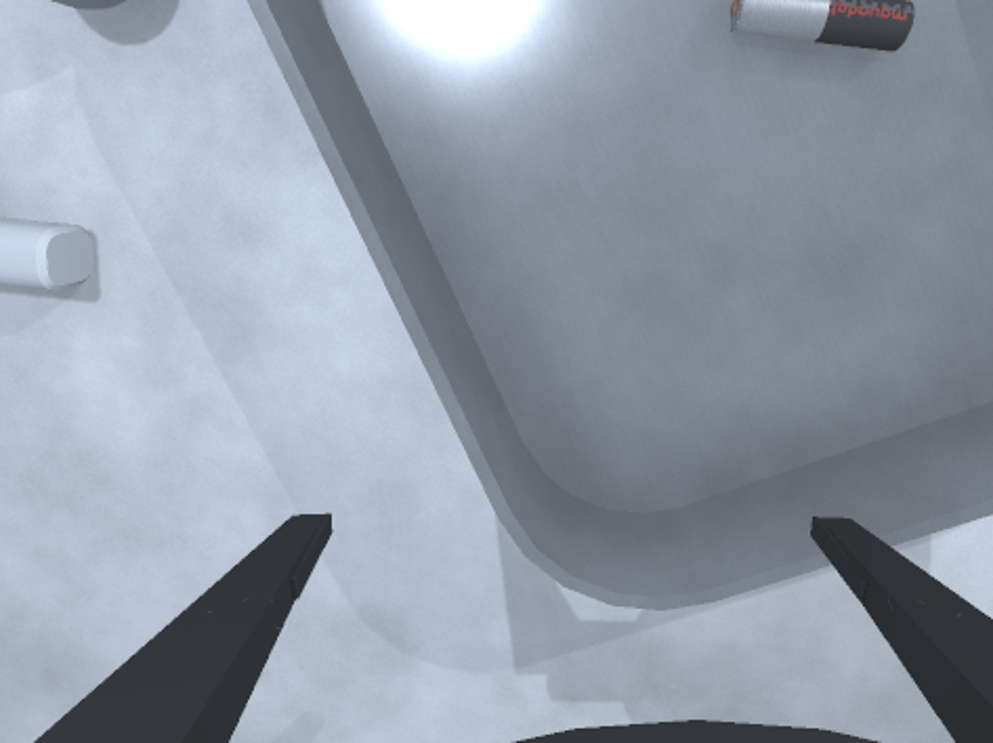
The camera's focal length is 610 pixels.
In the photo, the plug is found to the left of the gripper.
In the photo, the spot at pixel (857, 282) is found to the right of the gripper.
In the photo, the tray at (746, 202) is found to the right of the gripper.
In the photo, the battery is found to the right of the gripper.
